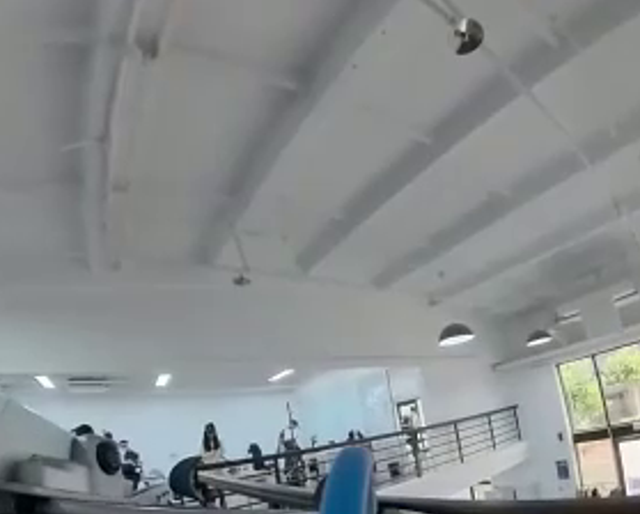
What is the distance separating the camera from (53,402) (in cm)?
410.0

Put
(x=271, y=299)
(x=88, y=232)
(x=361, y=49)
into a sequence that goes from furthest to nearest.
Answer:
(x=271, y=299)
(x=88, y=232)
(x=361, y=49)

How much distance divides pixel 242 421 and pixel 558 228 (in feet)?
18.61

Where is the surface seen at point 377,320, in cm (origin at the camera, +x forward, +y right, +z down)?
(551.2, 92.2, 100.5)

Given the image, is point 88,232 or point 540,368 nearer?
point 88,232

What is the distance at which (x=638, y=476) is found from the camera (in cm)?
380.6

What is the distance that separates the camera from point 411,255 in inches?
208.32

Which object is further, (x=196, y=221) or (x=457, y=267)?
(x=457, y=267)

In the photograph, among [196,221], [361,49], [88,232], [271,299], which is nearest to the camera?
[361,49]

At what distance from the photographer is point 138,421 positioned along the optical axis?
14.619 ft

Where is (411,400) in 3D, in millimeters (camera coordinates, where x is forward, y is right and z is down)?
(5580, 1601, 2488)

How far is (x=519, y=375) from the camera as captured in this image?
5710 millimetres

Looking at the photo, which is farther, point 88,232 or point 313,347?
point 313,347

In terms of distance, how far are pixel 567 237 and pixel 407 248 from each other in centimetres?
244.4

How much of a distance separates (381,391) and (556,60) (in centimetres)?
518.8

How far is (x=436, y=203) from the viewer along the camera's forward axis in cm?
428.9

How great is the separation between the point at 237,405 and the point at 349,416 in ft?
6.08

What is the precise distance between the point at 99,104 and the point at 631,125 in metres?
4.84

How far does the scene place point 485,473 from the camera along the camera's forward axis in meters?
4.96

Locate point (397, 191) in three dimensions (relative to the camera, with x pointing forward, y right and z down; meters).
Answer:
(3.792, 0.832, -0.727)

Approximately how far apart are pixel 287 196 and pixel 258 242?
3.064 feet

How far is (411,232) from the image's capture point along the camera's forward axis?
4.85 metres

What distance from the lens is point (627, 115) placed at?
2.91 metres
